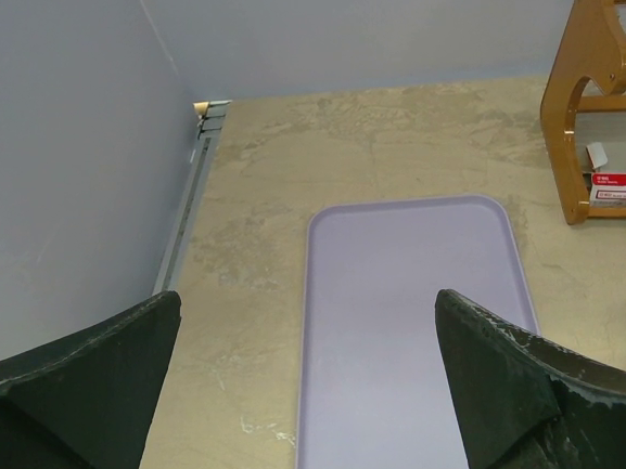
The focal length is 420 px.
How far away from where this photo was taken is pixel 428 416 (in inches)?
14.27

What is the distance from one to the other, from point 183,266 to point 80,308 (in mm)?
120

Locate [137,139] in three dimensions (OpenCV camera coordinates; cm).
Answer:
(-21.7, -11.8, 52.5)

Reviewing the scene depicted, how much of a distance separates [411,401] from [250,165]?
365 mm

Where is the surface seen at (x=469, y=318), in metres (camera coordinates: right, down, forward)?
(0.043, 0.024, 0.116)

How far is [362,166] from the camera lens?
54.3 centimetres

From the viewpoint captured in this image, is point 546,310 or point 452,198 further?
point 452,198

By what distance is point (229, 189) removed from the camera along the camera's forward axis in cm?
56.3

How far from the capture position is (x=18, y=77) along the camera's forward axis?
1.185 ft

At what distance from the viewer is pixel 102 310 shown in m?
0.447

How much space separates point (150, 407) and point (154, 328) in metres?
0.023

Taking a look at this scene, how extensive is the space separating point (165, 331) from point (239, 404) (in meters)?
0.296

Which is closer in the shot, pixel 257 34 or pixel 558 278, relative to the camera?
pixel 558 278

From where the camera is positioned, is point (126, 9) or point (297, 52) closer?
point (126, 9)

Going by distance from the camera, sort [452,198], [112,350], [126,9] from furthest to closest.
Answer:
[126,9] → [452,198] → [112,350]

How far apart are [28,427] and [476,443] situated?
3.97 inches

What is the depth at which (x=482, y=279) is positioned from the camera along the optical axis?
0.423 m

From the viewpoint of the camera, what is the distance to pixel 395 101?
1.976 ft

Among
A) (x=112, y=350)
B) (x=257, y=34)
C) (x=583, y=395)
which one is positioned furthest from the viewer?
(x=257, y=34)

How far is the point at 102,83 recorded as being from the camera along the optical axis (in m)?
0.467

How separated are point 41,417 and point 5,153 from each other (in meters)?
0.348

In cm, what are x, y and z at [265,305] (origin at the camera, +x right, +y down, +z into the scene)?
(-5.1, 7.6, 45.5)

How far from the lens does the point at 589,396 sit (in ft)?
0.206
